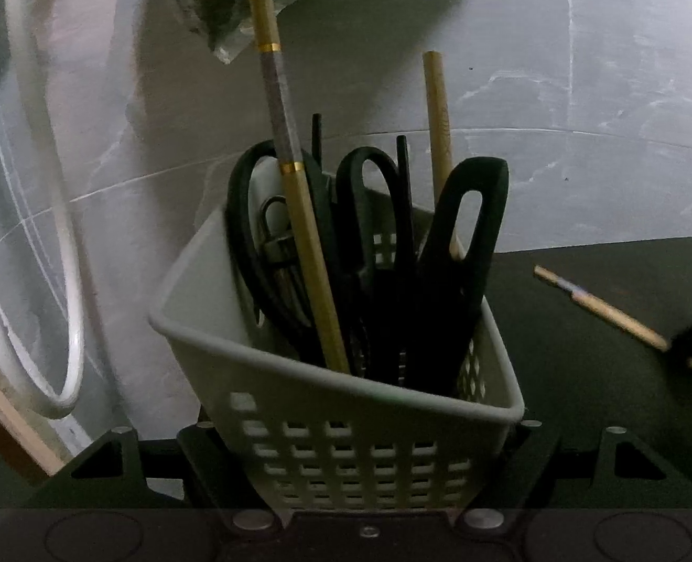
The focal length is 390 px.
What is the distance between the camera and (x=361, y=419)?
0.268ft

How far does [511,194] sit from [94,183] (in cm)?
44.3

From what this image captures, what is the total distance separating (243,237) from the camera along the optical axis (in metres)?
0.121

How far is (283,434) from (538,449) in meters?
0.061

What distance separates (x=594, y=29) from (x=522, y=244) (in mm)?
272

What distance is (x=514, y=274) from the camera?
0.384 m

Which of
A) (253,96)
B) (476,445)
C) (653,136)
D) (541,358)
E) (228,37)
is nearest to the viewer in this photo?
(476,445)

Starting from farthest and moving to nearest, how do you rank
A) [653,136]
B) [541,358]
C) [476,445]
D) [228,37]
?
[653,136] → [541,358] → [228,37] → [476,445]

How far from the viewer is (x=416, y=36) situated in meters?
0.304

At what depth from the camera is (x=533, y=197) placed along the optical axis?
39.5cm

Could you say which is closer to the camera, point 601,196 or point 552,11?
point 552,11

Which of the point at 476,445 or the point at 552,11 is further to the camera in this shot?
the point at 552,11

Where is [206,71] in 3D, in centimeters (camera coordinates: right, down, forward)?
(-12.7, -19.1, 30.4)

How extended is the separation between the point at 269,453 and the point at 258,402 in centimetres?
1.9

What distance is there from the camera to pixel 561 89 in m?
0.331

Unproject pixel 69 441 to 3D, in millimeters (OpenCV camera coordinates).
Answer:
(-363, 197, 385)

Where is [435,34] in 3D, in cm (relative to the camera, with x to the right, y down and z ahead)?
(7.8, -22.8, 30.2)

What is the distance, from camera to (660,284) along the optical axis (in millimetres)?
342

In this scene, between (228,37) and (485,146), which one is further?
(485,146)

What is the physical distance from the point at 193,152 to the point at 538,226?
37.7cm

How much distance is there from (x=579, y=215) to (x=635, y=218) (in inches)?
4.05

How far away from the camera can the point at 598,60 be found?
0.310 m

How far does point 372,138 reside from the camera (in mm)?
354
